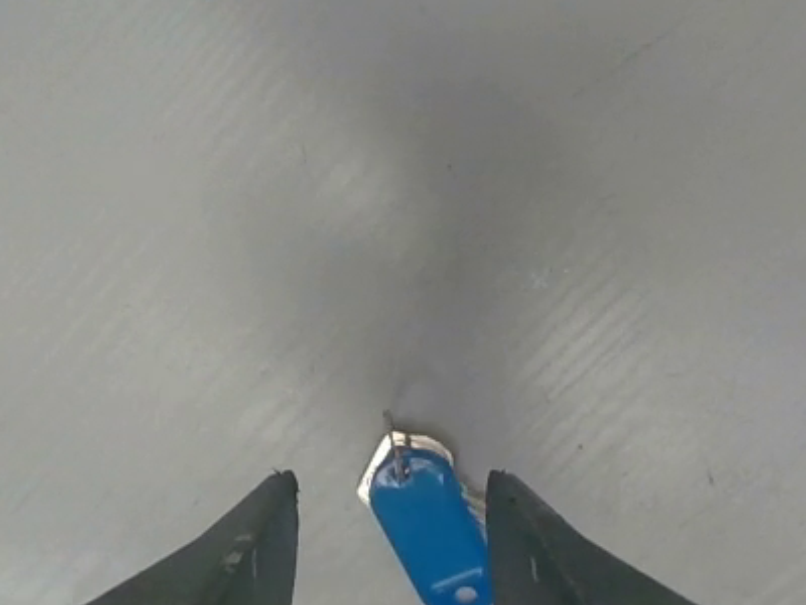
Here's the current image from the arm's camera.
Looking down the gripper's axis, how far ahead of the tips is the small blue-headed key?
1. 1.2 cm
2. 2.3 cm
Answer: 2
